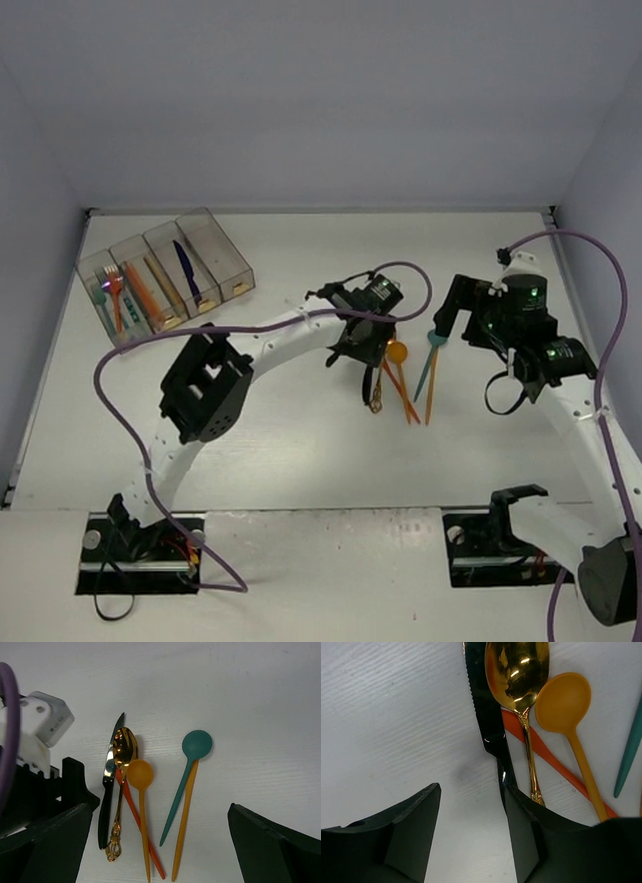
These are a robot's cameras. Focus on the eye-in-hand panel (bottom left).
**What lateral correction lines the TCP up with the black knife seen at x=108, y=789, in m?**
0.078 m to the left

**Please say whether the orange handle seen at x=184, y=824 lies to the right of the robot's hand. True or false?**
true

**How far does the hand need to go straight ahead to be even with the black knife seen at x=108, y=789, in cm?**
about 13.9 cm

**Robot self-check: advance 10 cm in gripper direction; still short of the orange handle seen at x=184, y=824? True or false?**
false

